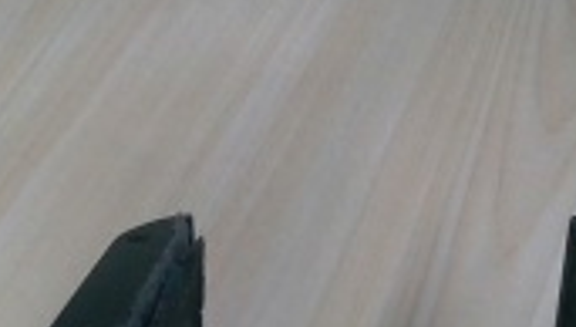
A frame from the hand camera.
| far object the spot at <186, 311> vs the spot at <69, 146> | The spot at <69, 146> |
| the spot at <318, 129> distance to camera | 19.6 cm |
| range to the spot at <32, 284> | 17.5 cm |
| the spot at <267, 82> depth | 20.6 cm |
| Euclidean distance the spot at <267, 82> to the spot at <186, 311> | 11.7 cm |
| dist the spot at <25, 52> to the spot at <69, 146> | 3.7 cm |
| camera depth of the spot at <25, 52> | 21.6 cm |
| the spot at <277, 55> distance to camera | 21.1 cm |
